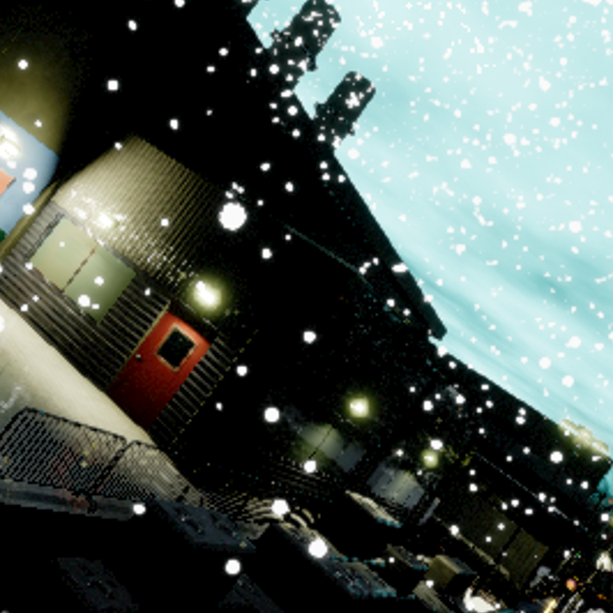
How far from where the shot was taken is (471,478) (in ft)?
160

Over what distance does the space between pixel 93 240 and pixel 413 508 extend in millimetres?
16301

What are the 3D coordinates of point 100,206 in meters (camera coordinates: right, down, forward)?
(-4.82, -2.33, 17.32)

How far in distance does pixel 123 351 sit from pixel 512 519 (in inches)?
1494

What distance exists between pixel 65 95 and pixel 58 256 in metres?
3.72

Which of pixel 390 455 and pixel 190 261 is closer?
pixel 190 261

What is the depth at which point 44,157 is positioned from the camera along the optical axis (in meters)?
17.5

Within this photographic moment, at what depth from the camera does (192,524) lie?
9778 mm

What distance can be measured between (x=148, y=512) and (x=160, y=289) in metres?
7.05

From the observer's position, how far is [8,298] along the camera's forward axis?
1742 centimetres

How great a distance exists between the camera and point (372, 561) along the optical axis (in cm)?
1611

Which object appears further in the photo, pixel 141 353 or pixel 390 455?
pixel 390 455

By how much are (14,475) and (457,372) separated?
148 ft

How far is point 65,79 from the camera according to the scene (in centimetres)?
1690

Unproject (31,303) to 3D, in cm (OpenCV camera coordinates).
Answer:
(-637, -7, 1711)

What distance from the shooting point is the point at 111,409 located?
14.8m

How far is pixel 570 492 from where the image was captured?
4634cm

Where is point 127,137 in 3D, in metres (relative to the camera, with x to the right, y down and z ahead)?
(-4.28, -4.05, 17.76)

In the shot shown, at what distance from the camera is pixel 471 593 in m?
35.8

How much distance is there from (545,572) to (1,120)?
162ft
